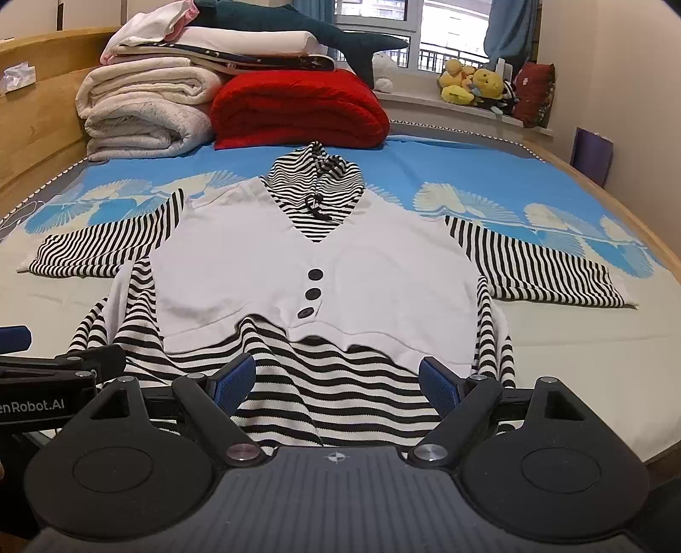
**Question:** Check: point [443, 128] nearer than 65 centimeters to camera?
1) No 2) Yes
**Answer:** 1

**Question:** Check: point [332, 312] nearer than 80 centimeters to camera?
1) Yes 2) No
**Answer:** 1

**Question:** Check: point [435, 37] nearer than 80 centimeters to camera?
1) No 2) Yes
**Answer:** 1

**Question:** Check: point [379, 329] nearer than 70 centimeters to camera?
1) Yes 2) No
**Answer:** 1

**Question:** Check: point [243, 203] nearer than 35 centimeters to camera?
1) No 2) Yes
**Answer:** 1

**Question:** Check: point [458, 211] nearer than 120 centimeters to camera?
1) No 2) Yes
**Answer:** 2

